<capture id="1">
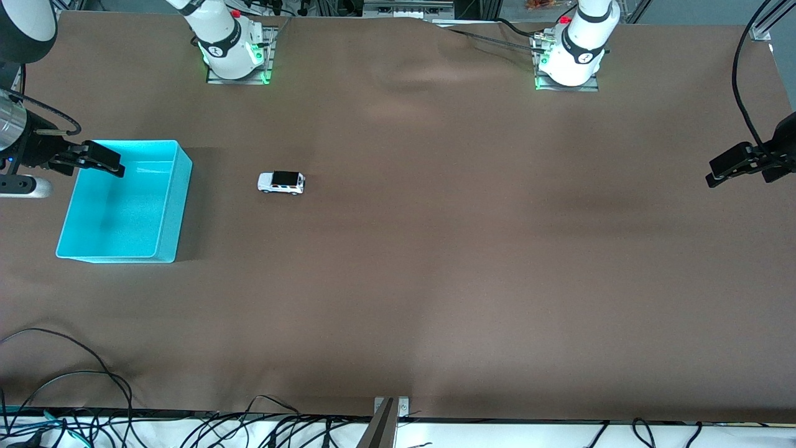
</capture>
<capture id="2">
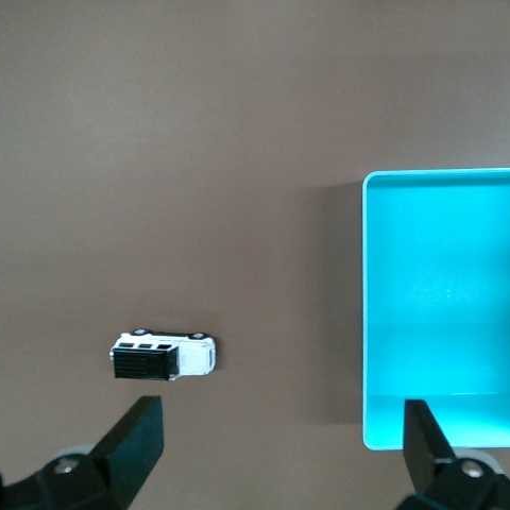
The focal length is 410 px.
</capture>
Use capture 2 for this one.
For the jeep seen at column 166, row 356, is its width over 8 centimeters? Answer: No
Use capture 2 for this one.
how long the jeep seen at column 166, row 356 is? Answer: 13.0 centimeters
